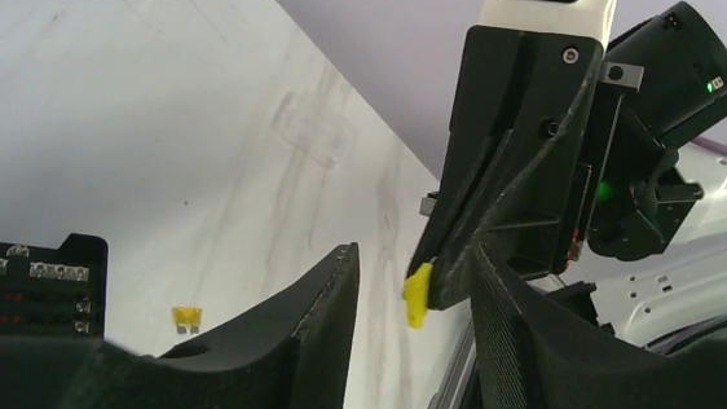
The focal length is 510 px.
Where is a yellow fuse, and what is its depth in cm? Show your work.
Location: (415, 290)
Opposite edges: (412, 326), (419, 267)
Size in pixels = √((419 − 412)² + (326 − 267)²) = 59 px
True size ≈ 1.9 cm
Distance = focal length × true size / size in pixels = 510 × 1.9 / 59 = 16.4 cm
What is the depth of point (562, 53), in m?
0.205
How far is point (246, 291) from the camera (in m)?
0.406
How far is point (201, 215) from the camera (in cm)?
41.9
